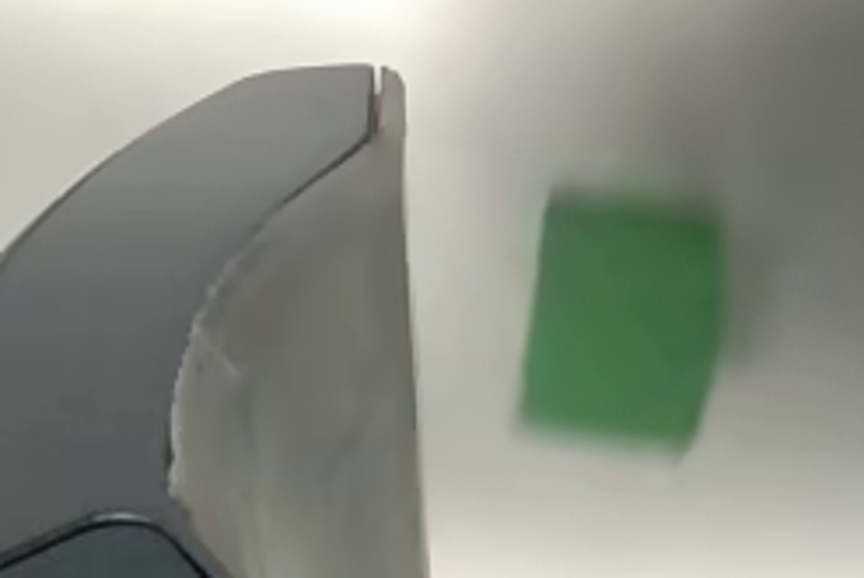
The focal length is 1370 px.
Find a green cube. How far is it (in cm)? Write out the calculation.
Pixel: (624, 317)
Edges: (534, 304), (721, 331)
Apparent size = sqrt((721 - 534)^2 + (331 - 304)^2) = 189 px
True size ≈ 4.5 cm
Depth = focal length * true size / apparent size = 1370 * 4.5 / 189 = 32.6 cm
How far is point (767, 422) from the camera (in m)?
0.340
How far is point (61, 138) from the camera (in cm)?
32.8
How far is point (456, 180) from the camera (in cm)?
31.6
